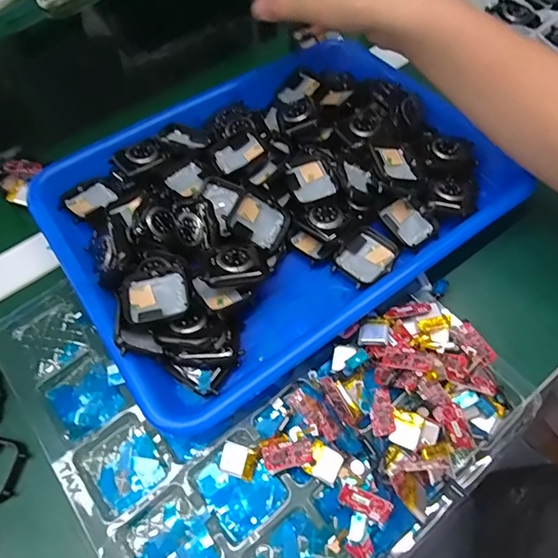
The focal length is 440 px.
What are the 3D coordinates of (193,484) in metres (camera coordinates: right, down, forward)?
(-0.051, 0.122, 0.263)

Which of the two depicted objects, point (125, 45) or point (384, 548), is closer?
point (384, 548)

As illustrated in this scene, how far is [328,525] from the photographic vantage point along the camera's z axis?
10.12 inches

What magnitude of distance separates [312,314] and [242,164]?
5.02 inches

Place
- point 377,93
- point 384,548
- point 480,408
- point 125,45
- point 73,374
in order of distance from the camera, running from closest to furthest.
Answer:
point 384,548 < point 480,408 < point 73,374 < point 377,93 < point 125,45

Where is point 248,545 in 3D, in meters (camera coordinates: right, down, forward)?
(-0.017, 0.147, 0.246)

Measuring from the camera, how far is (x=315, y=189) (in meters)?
0.334

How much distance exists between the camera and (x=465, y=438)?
26.1 cm

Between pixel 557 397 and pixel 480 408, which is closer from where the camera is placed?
pixel 480 408

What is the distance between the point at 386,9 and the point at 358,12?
2.0cm

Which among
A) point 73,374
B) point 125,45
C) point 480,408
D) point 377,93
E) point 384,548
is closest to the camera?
point 384,548

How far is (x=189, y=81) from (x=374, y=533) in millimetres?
813

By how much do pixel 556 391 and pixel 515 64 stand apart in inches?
22.17

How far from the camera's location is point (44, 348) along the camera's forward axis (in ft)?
1.033

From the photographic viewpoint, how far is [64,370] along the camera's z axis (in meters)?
0.309

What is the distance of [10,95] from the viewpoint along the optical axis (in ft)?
3.028

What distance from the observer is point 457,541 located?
37.9cm

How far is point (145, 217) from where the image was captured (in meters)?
0.316

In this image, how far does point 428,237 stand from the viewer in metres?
0.332

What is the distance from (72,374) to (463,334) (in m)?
0.268

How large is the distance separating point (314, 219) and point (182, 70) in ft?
2.116

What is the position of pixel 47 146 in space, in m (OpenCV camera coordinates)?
(-0.518, -0.296, 0.994)

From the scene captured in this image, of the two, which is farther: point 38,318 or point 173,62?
point 173,62
